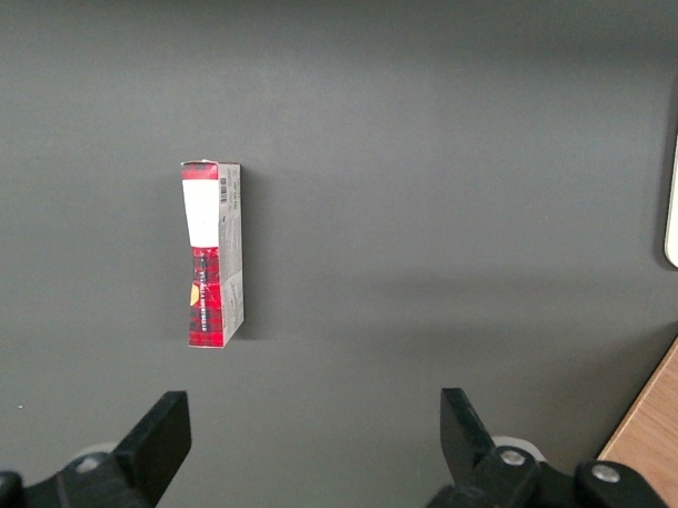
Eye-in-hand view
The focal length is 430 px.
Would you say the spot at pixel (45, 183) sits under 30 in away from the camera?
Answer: Yes
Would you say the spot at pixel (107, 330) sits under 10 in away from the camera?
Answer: No
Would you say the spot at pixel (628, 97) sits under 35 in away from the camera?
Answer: Yes
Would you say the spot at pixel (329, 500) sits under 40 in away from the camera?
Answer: Yes
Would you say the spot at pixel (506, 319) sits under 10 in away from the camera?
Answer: No
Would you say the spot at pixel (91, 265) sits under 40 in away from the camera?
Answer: Yes
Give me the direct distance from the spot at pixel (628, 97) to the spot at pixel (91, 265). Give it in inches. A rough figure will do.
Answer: 27 in
